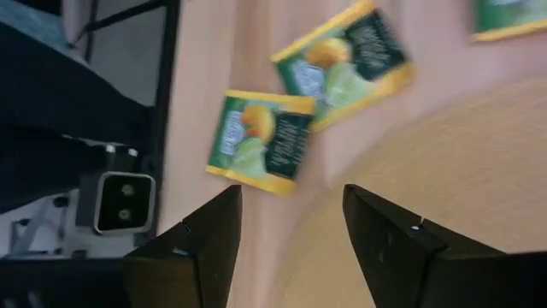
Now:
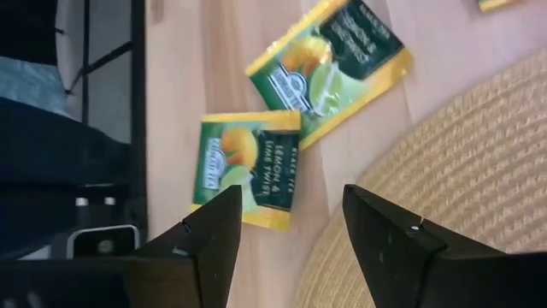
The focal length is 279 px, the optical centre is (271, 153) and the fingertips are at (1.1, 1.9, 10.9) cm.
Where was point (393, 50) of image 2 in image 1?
[401, 61]
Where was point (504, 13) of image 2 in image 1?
[496, 46]
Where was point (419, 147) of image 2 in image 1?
[413, 142]
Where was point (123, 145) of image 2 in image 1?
[147, 108]
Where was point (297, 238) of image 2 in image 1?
[296, 203]
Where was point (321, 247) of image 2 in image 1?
[317, 216]
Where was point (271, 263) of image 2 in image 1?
[270, 224]
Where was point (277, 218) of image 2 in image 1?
[281, 185]
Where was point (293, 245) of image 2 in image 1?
[291, 209]
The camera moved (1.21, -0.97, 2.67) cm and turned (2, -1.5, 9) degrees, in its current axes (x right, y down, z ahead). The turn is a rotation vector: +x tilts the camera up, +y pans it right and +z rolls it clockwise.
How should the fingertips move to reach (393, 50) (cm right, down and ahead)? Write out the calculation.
Same point in image 1: (401, 61)
Lens distortion: small
With the camera's turn undone = (401, 61) rotated by (-2, 1.5, -9) degrees = (393, 51)
Shift in y = 51 - 50 = 1 px, too small to triangulate
Depth ≈ 13.7 cm
Right of the camera = (x - centre x) · depth / focal length = (393 - 271) · 13.7 / 279 = 6.0 cm
Down from the camera = (y - centre y) · depth / focal length = (50 - 153) · 13.7 / 279 = -5.1 cm
From the fingertips = (right, down, depth) - fingertips = (6.0, -5.1, 13.7) - (1.1, 1.9, 10.9) = (4.9, -7.0, 2.8) cm
Between the fingers? no
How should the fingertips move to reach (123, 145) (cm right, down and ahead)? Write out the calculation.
Same point in image 1: (147, 108)
Lens distortion: small
With the camera's turn undone = (147, 108) rotated by (-2, 1.5, -9) degrees = (151, 137)
Shift in x = 151 - 123 = 28 px
Pixels from centre = 151 - 271 = -120 px
Depth = (focal length · move right - pixels from centre · move ahead) / shift = (279 · 1.21 - (-120) · 2.67) / 28 = (337.59 - (-320.4)) / 28 = 657.99 / 28 = 23.5 cm
Right of the camera = (x - centre x) · depth / focal length = (123 - 271) · 23.5 / 279 = -12.5 cm
Down from the camera = (y - centre y) · depth / focal length = (145 - 153) · 23.5 / 279 = -0.7 cm
From the fingertips = (right, down, depth) - fingertips = (-12.5, -0.7, 23.5) - (1.1, 1.9, 10.9) = (-13.6, -2.6, 12.6) cm
Between the fingers? no
